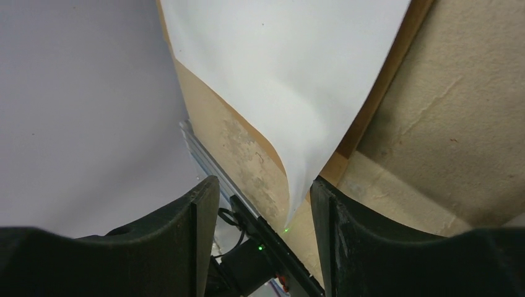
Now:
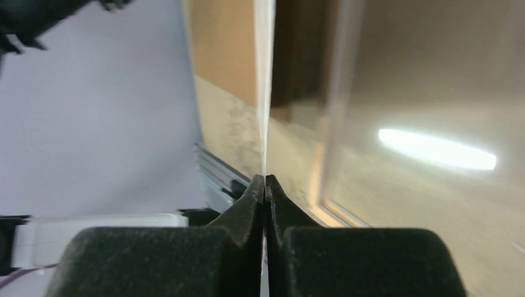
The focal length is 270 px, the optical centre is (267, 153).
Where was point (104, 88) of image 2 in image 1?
[27, 68]
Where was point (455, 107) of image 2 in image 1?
out of view
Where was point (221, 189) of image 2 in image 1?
[219, 188]
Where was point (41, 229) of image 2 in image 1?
out of view
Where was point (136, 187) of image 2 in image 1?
[112, 182]
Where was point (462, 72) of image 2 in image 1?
out of view
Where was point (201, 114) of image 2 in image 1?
[185, 96]
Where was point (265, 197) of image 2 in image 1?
on the gripper
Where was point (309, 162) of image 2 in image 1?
hidden
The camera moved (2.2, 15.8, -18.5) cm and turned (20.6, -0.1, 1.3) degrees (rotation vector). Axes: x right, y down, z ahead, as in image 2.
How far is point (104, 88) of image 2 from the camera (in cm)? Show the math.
Same point in image 1: (27, 68)
Lens distortion: small
With the camera's turn undone = (27, 68) rotated by (-20.6, 0.1, -1.3) degrees = (37, 173)
Shift in y = 173 - 88 = 85 px
Pixels from centre = 173 - 153 = 20 px
Depth = (focal length * move down - pixels from centre * move ahead) / shift = (270 * 15.8 - 20 * (-18.5)) / 85 = (4266 - (-370)) / 85 = 4636 / 85 = 54.5 cm
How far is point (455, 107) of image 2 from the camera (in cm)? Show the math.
Same point in image 1: out of view, so can't triangulate
Depth: about 20.1 cm
